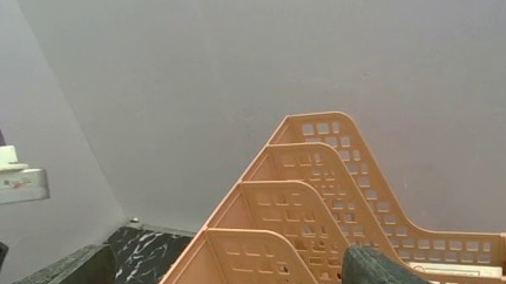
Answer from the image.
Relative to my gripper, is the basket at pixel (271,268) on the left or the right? right
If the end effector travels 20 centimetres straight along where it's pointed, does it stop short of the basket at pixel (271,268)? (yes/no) no
